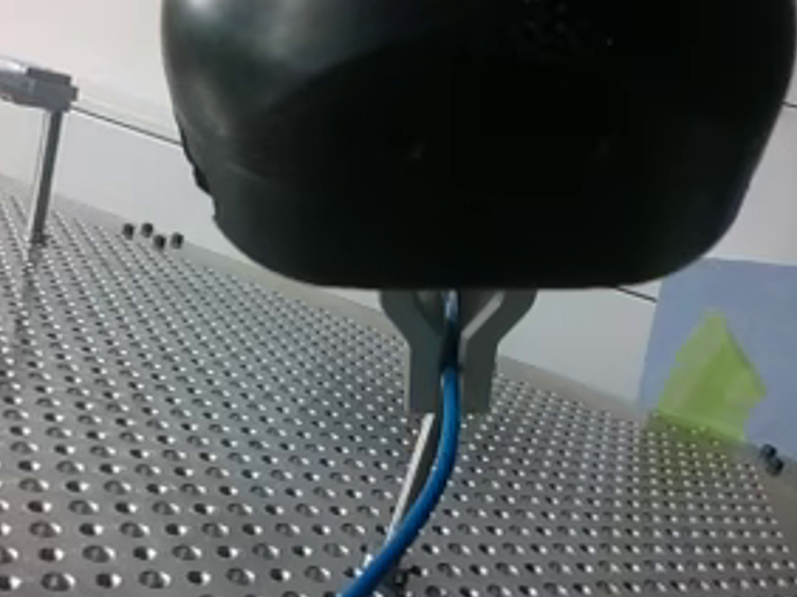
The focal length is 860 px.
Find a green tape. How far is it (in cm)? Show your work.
Location: (713, 389)
Endpoints: (677, 360), (764, 394)
Size in the image = sqrt((764 - 677)^2 + (394 - 360)^2) = 93 px
Real size: about 6.8 cm
Depth = focal length * real size / size in the image = 860 * 6.8 / 93 = 62.9 cm
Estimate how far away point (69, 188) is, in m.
1.283
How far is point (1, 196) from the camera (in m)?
0.700
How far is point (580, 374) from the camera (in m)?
1.098
